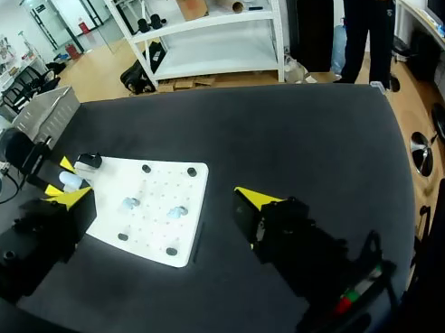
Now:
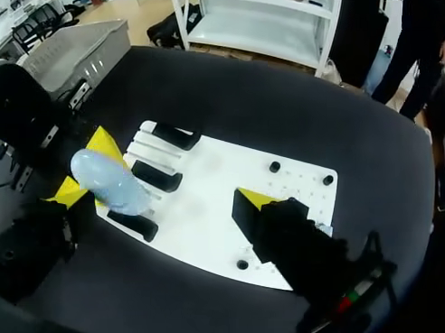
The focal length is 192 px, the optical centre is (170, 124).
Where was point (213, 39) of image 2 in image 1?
[178, 71]
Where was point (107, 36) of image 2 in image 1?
[57, 103]
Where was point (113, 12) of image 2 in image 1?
[92, 63]
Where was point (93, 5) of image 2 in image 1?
[73, 60]
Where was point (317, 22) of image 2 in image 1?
[269, 23]
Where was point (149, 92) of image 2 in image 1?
[86, 136]
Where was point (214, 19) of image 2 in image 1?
[176, 52]
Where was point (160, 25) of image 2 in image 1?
[130, 70]
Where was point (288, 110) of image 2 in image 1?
[170, 126]
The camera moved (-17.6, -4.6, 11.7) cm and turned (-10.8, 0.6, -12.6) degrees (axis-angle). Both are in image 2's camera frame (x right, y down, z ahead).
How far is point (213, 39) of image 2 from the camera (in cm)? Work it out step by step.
In image 1: (178, 71)
Lens distortion: too large to triangulate
Estimated depth ~ 140.2 cm
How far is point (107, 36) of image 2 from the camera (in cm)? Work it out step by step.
In image 1: (57, 103)
Lens distortion: too large to triangulate
Estimated depth ~ 35.5 cm
